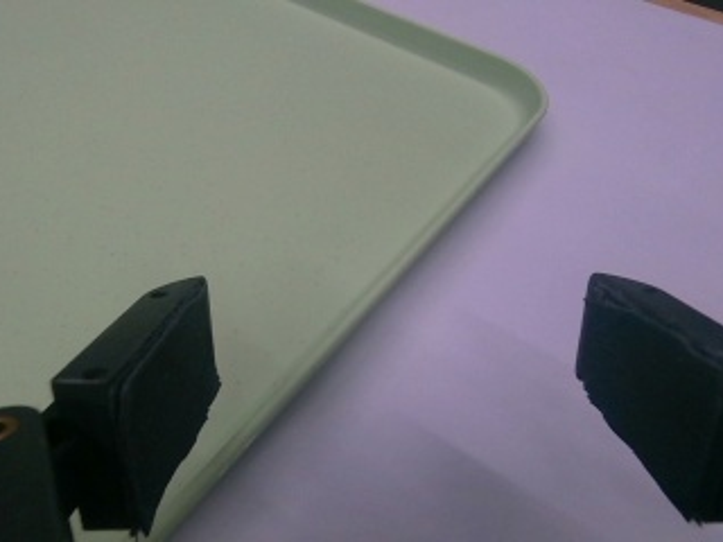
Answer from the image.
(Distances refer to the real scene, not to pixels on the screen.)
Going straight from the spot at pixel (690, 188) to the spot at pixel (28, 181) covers 25 centimetres.
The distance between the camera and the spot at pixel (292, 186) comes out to 18 centimetres.
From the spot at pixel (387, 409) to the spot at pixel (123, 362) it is 8 centimetres.
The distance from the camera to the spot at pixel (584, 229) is 18 centimetres.
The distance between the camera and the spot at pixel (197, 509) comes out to 11 centimetres.
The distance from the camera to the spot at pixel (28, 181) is 16 centimetres.
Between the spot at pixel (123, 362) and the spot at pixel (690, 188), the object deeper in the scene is the spot at pixel (690, 188).
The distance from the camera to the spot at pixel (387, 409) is 13 centimetres.
